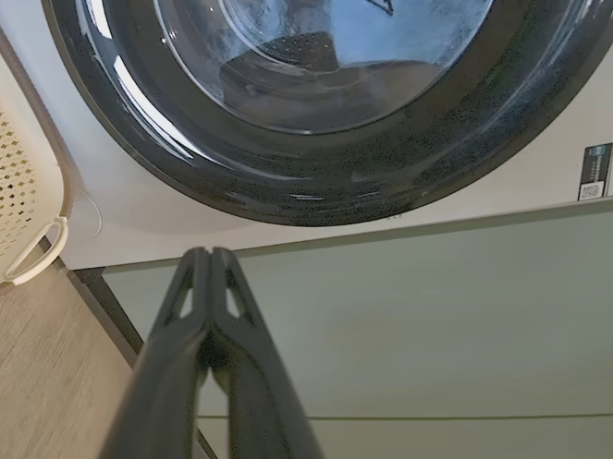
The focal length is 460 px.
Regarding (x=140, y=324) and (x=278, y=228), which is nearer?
(x=278, y=228)

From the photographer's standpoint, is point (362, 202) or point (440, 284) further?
point (440, 284)

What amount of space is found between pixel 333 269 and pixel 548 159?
26.5 cm

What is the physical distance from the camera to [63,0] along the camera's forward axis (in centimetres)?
37.0

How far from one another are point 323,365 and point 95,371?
15.08 inches

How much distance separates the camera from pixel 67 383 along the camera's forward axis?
668mm

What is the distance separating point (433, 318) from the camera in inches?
26.01

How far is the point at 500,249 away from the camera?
1.890 feet

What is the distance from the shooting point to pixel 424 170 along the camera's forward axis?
470 mm

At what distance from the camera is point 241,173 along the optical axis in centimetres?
47.9

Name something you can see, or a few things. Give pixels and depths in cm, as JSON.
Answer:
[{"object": "door", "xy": [361, 191], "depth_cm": 48.6}]

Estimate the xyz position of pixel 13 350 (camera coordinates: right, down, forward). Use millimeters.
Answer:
(-397, 170, 562)

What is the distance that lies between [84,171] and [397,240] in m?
0.397

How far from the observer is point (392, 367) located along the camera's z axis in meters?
0.745

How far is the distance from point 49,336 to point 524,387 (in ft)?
2.323

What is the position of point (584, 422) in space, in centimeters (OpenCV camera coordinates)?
(41.5, 29.2, 78.9)

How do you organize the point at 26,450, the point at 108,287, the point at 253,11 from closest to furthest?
the point at 253,11
the point at 26,450
the point at 108,287

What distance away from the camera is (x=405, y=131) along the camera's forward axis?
1.498 ft
